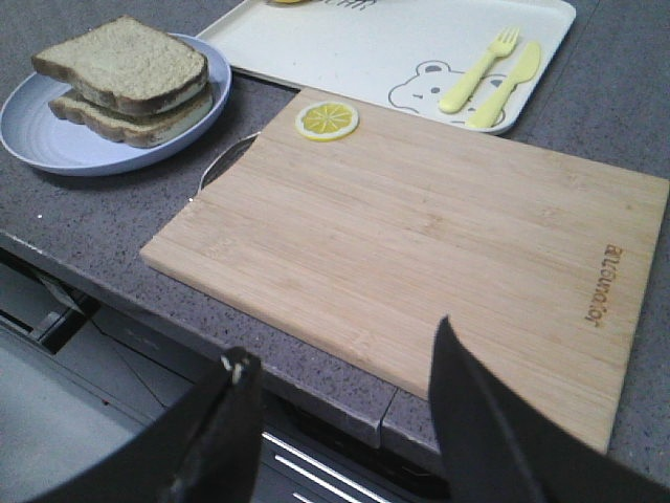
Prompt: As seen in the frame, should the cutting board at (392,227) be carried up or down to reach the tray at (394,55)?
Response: up

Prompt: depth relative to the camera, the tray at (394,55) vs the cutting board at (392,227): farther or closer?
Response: farther

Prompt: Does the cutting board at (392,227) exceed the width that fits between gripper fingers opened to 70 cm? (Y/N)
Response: N

